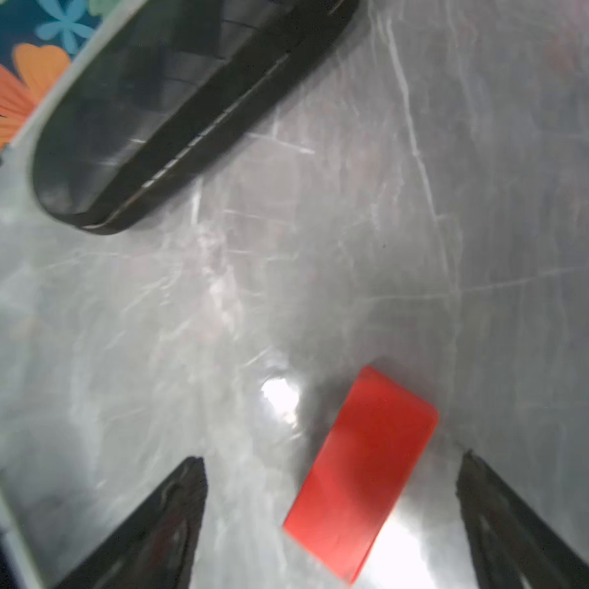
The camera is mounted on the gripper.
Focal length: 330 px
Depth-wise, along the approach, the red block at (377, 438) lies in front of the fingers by 1.5 centimeters.
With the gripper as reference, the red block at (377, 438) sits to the right.
